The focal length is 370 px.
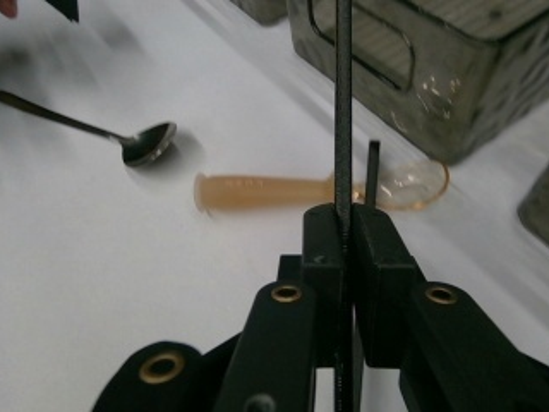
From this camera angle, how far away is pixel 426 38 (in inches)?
5.98

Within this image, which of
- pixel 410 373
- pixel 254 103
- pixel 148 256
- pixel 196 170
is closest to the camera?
pixel 410 373

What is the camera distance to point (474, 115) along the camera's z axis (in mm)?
164

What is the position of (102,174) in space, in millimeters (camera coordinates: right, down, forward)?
(-107, -20, 241)

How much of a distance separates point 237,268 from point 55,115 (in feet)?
0.632

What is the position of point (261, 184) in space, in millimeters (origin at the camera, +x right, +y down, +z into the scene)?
(-6, -11, 195)

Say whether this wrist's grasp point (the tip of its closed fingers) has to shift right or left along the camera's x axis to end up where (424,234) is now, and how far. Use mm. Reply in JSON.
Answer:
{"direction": "right", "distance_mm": 55}

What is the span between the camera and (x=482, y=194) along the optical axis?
0.596 ft

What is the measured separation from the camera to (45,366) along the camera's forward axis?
7.08 inches

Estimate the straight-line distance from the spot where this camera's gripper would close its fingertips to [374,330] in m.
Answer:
0.042

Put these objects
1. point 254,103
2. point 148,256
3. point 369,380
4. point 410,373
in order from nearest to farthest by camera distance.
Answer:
1. point 410,373
2. point 369,380
3. point 148,256
4. point 254,103

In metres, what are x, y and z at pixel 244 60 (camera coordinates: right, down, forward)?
(-0.022, -0.107, 0.277)

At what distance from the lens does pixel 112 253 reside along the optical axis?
0.679 ft

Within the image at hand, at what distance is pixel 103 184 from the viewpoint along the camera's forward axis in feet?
0.775

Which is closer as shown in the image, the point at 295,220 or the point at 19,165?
the point at 295,220

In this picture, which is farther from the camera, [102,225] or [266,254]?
[102,225]

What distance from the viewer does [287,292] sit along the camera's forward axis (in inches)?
2.73

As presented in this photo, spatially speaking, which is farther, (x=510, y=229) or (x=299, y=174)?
(x=299, y=174)

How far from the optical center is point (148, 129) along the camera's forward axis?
245 mm

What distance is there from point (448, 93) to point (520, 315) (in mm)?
100

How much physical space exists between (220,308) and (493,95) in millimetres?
157

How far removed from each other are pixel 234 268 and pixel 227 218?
30 millimetres

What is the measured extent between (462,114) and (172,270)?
0.159 metres

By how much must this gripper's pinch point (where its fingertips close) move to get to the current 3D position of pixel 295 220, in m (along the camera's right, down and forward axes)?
(-0.007, 0.001, 0.084)

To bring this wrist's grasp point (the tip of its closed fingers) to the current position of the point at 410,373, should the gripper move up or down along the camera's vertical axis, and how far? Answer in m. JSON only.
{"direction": "down", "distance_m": 0.024}

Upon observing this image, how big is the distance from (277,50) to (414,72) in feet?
0.441

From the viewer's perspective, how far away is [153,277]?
194 millimetres
